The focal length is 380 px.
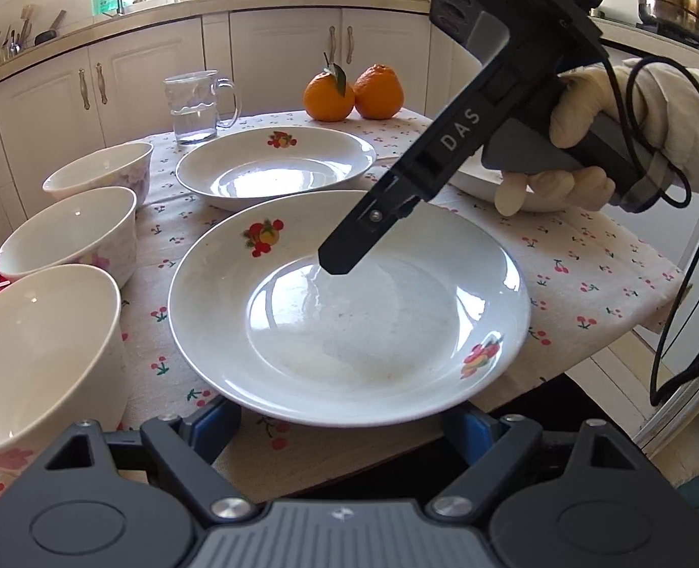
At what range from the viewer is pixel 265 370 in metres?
0.160

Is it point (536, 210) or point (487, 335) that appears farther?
point (536, 210)

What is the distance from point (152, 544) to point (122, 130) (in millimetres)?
1317

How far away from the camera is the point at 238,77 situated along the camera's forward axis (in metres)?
1.081

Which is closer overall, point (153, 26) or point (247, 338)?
point (247, 338)

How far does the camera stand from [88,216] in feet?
0.760

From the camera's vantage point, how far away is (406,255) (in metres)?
0.229

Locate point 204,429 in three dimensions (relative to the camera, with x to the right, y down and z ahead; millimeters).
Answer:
(-44, 43, 102)

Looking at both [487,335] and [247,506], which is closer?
[247,506]

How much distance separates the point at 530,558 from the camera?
4.2 centimetres

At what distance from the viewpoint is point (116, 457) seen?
0.251 feet

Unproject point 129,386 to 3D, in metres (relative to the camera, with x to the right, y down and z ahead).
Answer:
(-0.102, 0.046, 0.148)

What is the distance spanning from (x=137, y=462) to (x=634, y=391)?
114.3 cm

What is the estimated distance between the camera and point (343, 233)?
169 millimetres

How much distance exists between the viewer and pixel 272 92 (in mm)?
1164

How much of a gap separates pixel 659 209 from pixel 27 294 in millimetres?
1087

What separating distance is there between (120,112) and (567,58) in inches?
49.75

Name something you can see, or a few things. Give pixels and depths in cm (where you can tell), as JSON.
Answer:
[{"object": "counter", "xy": [600, 282], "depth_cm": 24.4}, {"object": "round white fruit-print plate", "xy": [346, 317], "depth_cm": 19.2}, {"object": "clear glass mug", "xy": [197, 107]}]
